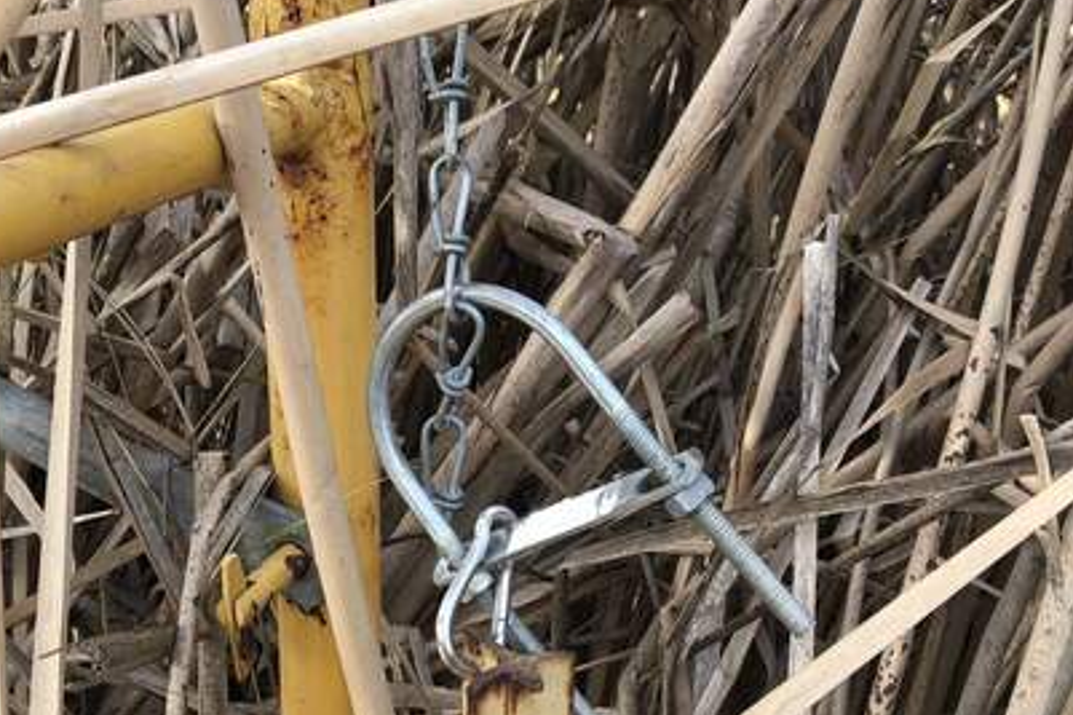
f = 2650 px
The span of the galvanized metal hardware at x=563, y=515 from edge to edge is 99 millimeters.
The image puts the galvanized metal hardware at x=563, y=515 at a depth of 792 millimeters.
